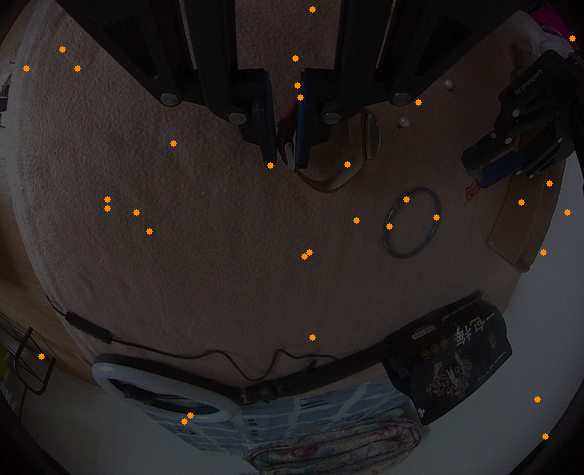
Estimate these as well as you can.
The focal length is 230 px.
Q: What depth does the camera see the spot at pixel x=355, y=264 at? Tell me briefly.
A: The spot at pixel x=355, y=264 sits 191 mm from the camera.
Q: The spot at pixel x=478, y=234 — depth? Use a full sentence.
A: The spot at pixel x=478, y=234 appears at a camera distance of 223 mm.
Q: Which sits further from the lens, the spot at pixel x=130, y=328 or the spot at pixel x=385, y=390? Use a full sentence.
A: Between the spot at pixel x=385, y=390 and the spot at pixel x=130, y=328, the object deeper in the scene is the spot at pixel x=385, y=390.
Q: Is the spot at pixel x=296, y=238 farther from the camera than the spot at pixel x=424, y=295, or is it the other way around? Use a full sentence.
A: Ranking the spot at pixel x=296, y=238 and the spot at pixel x=424, y=295 by depth, the farther comes out as the spot at pixel x=424, y=295.
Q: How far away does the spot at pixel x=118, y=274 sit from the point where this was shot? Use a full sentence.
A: From where the picture was taken, the spot at pixel x=118, y=274 is about 148 mm away.
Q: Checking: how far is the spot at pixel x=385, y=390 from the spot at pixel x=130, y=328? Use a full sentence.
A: The direct distance between the spot at pixel x=385, y=390 and the spot at pixel x=130, y=328 works out to 590 mm.
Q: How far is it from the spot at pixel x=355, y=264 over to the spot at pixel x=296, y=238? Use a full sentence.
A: A straight line from the spot at pixel x=355, y=264 to the spot at pixel x=296, y=238 would be 63 mm long.
